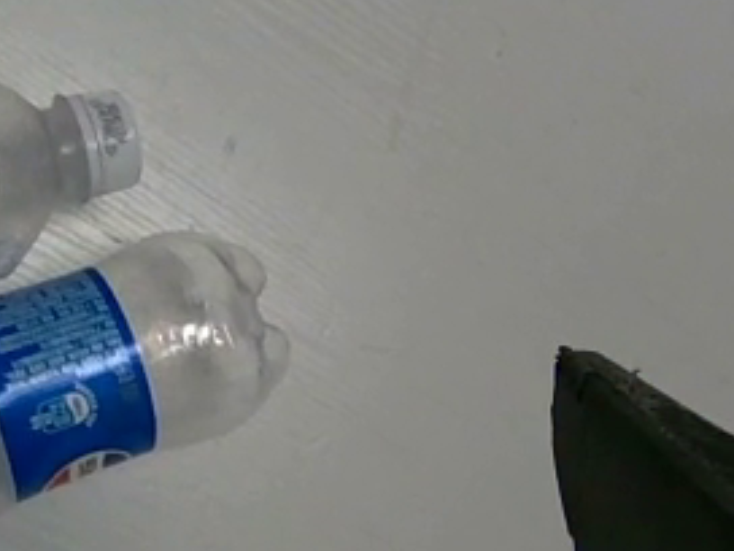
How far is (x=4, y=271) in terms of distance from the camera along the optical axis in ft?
0.923

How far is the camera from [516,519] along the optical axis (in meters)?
0.409

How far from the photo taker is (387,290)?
1.271ft

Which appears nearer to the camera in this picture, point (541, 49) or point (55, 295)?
point (55, 295)

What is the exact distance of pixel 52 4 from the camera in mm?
334

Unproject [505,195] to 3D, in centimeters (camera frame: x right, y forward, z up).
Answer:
(5.3, 41.4, 3.1)

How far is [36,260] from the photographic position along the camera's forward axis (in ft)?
1.079

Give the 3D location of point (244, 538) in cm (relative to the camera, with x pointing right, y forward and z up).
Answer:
(-4.2, 35.7, -8.8)

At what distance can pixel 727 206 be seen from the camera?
0.468 metres

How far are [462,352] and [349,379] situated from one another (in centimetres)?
4.9

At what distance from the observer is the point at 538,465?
41.5 cm

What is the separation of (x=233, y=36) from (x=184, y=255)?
0.097 m

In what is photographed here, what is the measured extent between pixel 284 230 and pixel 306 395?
0.058 metres

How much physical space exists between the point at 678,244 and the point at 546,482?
0.386 feet

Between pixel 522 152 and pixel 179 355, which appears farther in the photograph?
pixel 522 152

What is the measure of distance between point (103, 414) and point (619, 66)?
0.270 metres

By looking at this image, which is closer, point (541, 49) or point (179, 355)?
point (179, 355)

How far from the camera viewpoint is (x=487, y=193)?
0.410 metres

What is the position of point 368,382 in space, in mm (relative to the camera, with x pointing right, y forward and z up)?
(0, 382, -38)

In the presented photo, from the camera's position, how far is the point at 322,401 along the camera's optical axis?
14.68 inches
